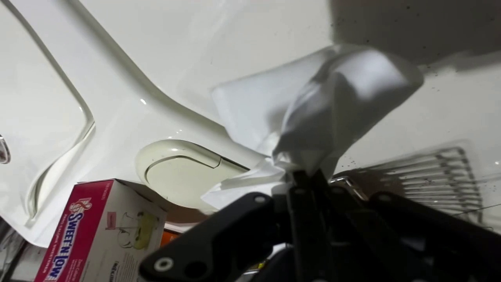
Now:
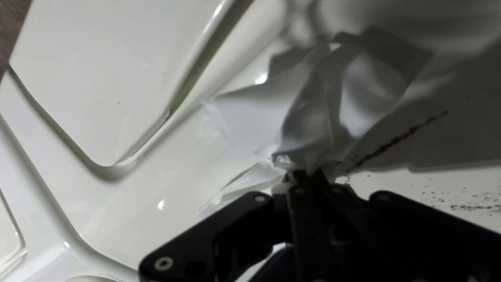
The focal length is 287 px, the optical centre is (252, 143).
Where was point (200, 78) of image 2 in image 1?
out of view
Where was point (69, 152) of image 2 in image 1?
out of view
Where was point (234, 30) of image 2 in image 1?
out of view
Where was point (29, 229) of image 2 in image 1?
[92, 95]
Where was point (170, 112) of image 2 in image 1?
out of view
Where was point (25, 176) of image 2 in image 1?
[76, 24]
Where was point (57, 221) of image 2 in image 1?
[124, 73]
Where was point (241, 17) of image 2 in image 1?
out of view
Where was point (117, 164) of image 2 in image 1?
out of view
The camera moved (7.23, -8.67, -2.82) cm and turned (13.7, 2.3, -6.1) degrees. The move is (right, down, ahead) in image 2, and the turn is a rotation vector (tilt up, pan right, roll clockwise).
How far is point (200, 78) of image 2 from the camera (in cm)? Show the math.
In image 1: out of view, so can't triangulate
Depth by eye ≈ 16.2 cm
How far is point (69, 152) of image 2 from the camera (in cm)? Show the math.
In image 1: out of view, so can't triangulate
Depth by eye ≈ 23.6 cm
